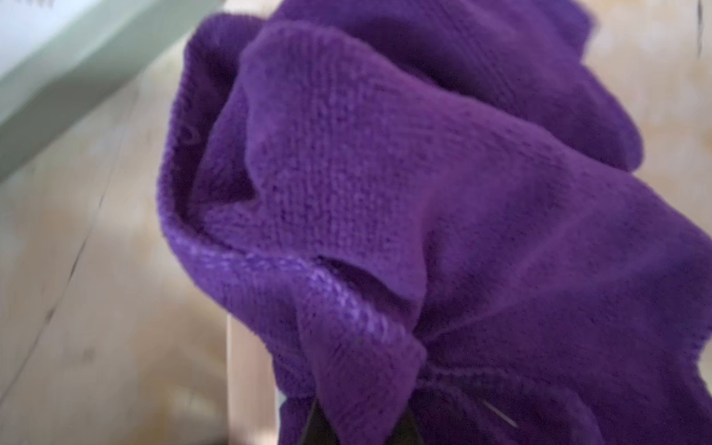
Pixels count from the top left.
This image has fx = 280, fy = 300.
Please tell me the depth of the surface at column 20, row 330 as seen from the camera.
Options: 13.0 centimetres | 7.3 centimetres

13.0 centimetres

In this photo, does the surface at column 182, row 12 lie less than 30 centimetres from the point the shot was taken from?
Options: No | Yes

Yes

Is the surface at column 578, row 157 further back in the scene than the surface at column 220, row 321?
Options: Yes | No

No

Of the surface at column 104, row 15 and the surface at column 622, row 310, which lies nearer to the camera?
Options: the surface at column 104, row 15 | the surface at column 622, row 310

the surface at column 622, row 310

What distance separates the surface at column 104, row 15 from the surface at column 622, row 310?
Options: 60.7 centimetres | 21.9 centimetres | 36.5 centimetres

21.9 centimetres

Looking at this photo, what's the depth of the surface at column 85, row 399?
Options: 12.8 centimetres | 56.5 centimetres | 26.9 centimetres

12.8 centimetres

